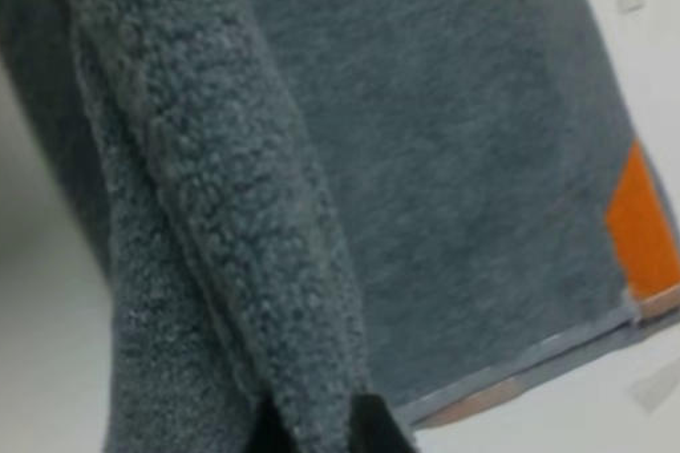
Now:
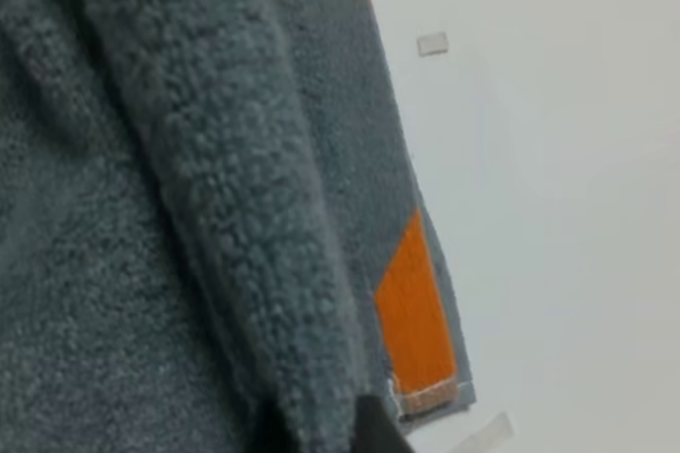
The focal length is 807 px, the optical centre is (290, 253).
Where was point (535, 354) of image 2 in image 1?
out of view
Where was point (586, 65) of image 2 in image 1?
out of view
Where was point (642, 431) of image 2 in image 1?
out of view
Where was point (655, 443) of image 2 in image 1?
out of view
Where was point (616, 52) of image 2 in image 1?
out of view
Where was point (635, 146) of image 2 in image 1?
out of view
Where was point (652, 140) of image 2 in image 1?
out of view
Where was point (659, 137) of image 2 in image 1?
out of view
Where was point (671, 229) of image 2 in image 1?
out of view
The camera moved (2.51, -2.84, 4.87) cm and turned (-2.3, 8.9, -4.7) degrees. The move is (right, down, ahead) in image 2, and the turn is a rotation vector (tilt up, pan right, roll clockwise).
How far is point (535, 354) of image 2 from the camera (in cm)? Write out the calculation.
Match in image 1: out of view, so can't triangulate
Depth by eye: about 24.3 cm
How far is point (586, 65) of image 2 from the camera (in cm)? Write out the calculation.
Match in image 1: out of view, so can't triangulate
Depth by eye: about 24.8 cm
